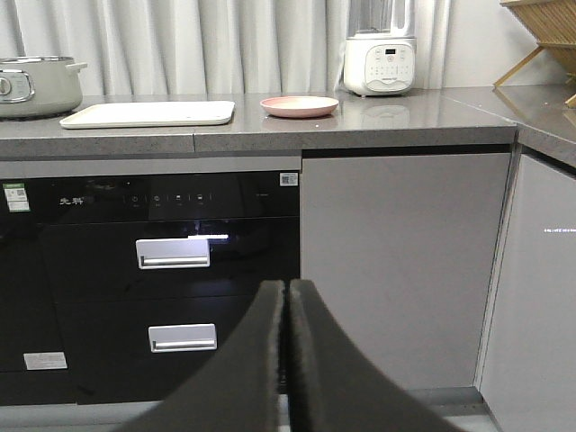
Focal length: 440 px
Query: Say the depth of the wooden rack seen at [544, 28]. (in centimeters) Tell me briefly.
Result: Along the camera's viewing axis, the wooden rack seen at [544, 28] is 130.7 cm out.
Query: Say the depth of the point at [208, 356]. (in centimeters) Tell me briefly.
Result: Along the camera's viewing axis, the point at [208, 356] is 114.5 cm out.
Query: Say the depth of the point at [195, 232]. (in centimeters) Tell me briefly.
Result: Along the camera's viewing axis, the point at [195, 232] is 101.9 cm out.
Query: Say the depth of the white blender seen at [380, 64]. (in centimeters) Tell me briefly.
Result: Along the camera's viewing axis, the white blender seen at [380, 64] is 129.9 cm out.
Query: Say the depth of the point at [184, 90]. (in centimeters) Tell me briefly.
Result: Along the camera's viewing axis, the point at [184, 90] is 151.1 cm out.
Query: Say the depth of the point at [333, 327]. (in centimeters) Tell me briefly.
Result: Along the camera's viewing axis, the point at [333, 327] is 9.1 cm out.
